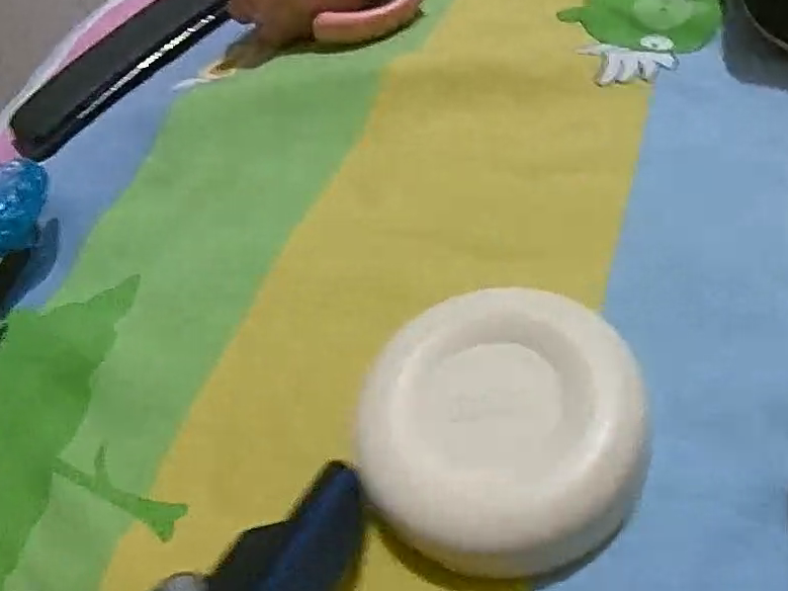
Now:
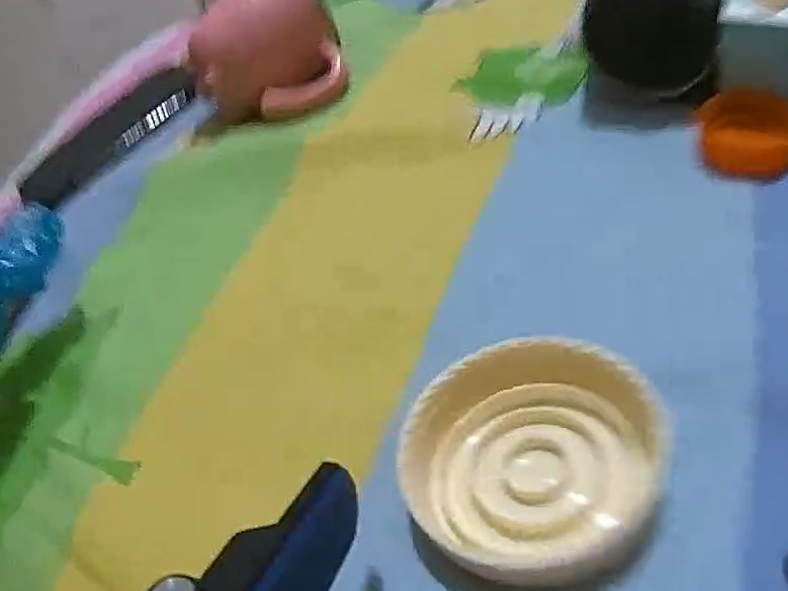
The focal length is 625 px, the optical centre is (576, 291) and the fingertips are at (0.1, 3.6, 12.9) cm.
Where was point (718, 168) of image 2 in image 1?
out of view
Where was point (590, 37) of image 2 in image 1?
out of view
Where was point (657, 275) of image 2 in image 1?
out of view
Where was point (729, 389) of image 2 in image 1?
out of view
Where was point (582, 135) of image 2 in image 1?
[733, 90]
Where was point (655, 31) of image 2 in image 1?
out of view
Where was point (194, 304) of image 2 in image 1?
[248, 273]
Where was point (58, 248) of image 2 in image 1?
[46, 200]
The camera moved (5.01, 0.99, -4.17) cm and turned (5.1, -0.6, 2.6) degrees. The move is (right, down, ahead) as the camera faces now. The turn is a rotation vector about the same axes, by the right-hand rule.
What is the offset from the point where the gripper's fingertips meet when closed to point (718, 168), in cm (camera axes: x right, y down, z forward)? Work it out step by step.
Same point in image 1: out of view, so can't triangulate
Depth by eye ≈ 21.9 cm
Right of the camera ≈ 5.1 cm
Down from the camera ≈ -4.4 cm
From the fingertips = (right, down, depth) − fingertips = (5.1, -4.4, 21.9) − (0.1, 3.6, 12.9) = (5.0, -8.0, 9.0) cm
Between the fingers? no
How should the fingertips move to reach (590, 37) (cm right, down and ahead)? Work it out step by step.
Same point in image 1: out of view, so can't triangulate
Depth by eye ≈ 23.6 cm
Right of the camera ≈ 0.5 cm
Down from the camera ≈ -10.1 cm
From the fingertips = (right, down, depth) − fingertips = (0.5, -10.1, 23.6) − (0.1, 3.6, 12.9) = (0.4, -13.7, 10.7) cm
Between the fingers? no
